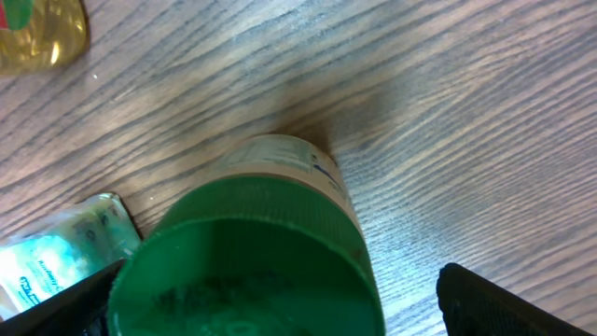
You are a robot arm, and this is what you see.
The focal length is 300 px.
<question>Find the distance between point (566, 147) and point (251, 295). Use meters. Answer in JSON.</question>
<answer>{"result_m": 0.159}</answer>
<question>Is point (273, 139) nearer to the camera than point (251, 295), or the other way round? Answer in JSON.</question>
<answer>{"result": "point (251, 295)"}</answer>
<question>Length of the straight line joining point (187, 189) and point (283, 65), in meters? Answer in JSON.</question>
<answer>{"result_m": 0.076}</answer>
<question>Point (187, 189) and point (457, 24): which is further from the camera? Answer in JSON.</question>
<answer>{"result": "point (187, 189)"}</answer>
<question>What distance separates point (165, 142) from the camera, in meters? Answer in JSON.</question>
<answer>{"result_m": 0.144}</answer>
